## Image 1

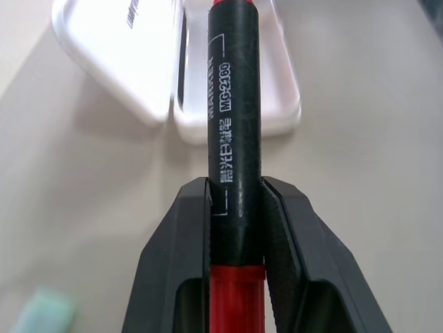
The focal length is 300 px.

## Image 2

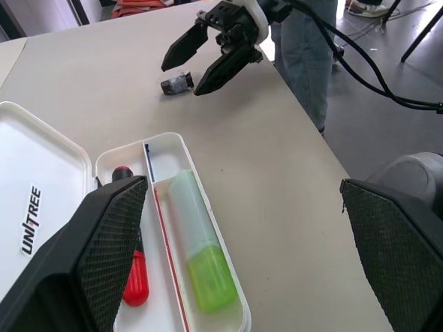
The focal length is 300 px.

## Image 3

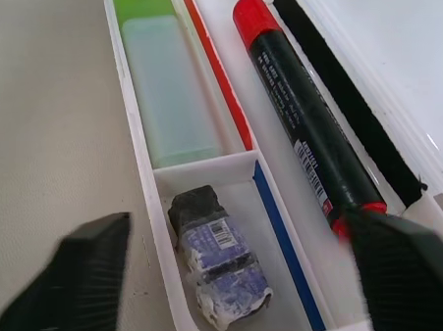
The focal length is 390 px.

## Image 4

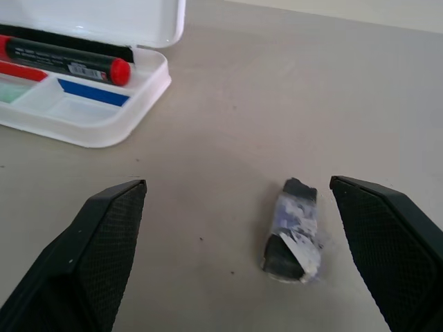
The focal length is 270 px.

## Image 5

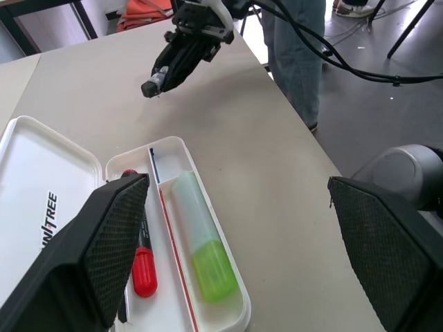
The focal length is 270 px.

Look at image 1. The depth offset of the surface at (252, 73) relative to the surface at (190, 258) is 40 millimetres.
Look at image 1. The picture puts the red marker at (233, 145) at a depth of 95 millimetres.
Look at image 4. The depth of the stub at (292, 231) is 111 millimetres.
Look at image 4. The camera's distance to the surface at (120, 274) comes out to 74 millimetres.
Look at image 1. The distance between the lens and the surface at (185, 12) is 296 millimetres.
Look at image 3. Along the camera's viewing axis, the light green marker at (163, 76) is 157 millimetres out.
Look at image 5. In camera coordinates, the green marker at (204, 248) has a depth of 204 millimetres.
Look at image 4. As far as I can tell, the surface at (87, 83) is 183 millimetres from the camera.
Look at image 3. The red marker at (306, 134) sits 138 millimetres from the camera.
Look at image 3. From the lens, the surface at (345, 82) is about 153 millimetres away.
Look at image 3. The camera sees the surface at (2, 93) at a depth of 169 millimetres.
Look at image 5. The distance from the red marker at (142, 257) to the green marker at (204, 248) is 49 millimetres.
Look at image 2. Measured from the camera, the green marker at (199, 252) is 203 millimetres away.
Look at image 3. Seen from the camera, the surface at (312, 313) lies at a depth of 111 millimetres.
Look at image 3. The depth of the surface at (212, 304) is 100 millimetres.
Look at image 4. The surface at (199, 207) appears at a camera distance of 124 millimetres.
